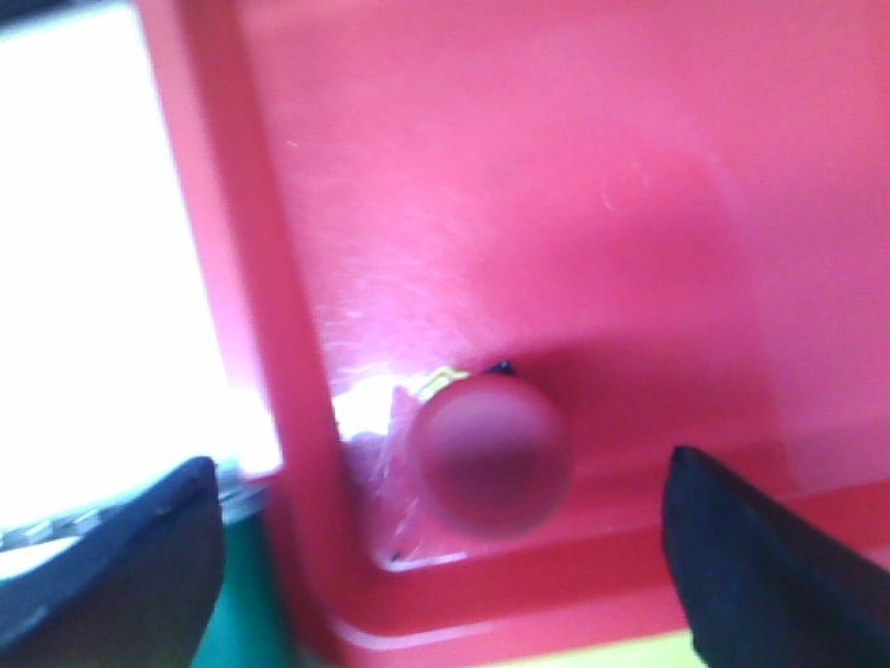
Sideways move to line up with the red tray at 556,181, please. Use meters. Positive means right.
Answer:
0.035
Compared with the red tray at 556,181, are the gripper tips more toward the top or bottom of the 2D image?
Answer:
Bottom
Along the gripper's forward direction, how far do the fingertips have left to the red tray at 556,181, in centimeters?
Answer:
13.1
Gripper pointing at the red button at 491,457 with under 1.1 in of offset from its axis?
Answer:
Yes
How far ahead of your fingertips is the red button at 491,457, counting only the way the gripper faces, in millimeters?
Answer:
36
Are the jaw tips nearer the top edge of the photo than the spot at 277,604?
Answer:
Yes
